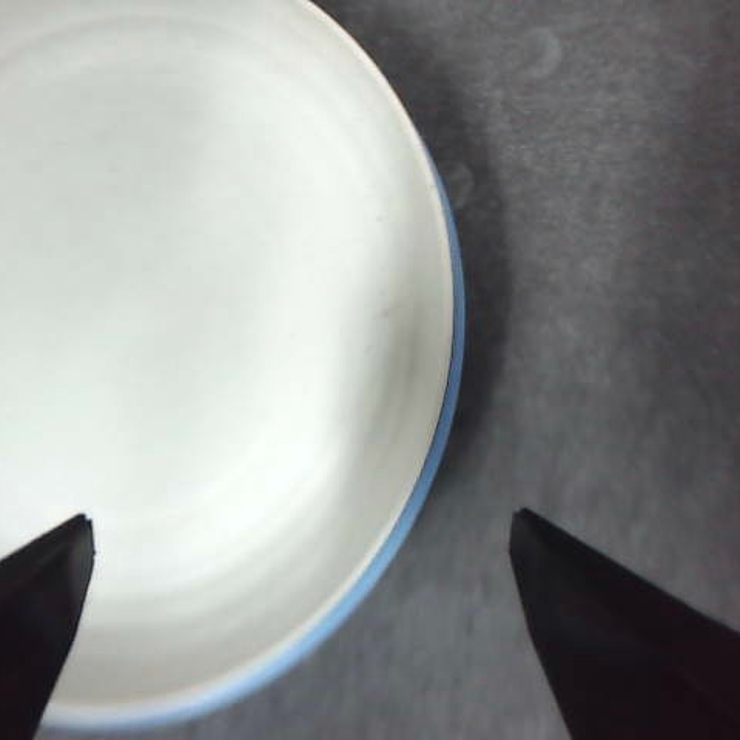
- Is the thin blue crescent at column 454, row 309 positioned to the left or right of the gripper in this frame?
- right
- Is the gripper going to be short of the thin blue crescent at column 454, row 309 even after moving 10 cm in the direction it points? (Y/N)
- N
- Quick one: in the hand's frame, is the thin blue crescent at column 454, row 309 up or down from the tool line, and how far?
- up: 2.5 cm
